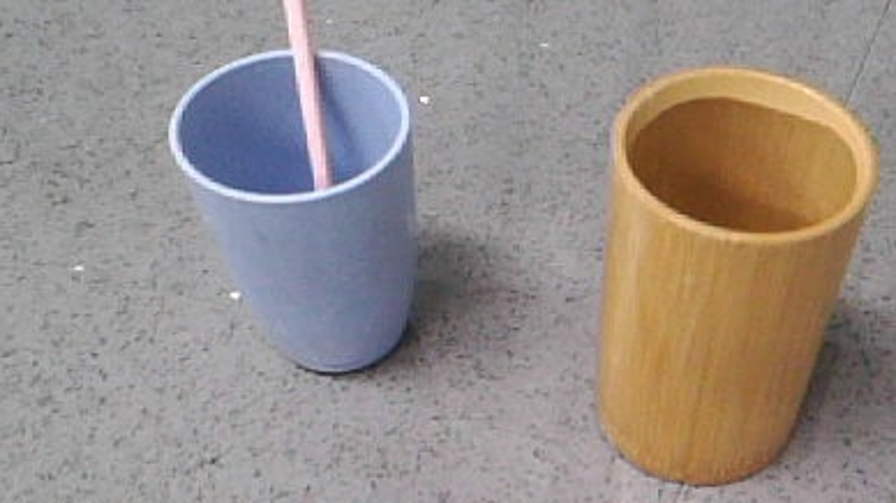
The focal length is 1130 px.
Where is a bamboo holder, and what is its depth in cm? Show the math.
Pixel: (742, 171)
Edges: (724, 480), (749, 70)
Apparent size = √((749 - 724)² + (480 - 70)²) = 411 px
Real size ≈ 14.6 cm
Distance from the camera = focal length · real size / apparent size = 1130 · 14.6 / 411 = 40.1 cm
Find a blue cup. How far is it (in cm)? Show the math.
Pixel: (322, 261)
Edges: (256, 56), (394, 348)
Apparent size = √((394 - 256)² + (348 - 56)²) = 323 px
Real size ≈ 11.7 cm
Distance from the camera = focal length · real size / apparent size = 1130 · 11.7 / 323 = 40.9 cm
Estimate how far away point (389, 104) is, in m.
0.40
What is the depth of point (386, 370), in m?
0.45
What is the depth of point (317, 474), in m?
0.42
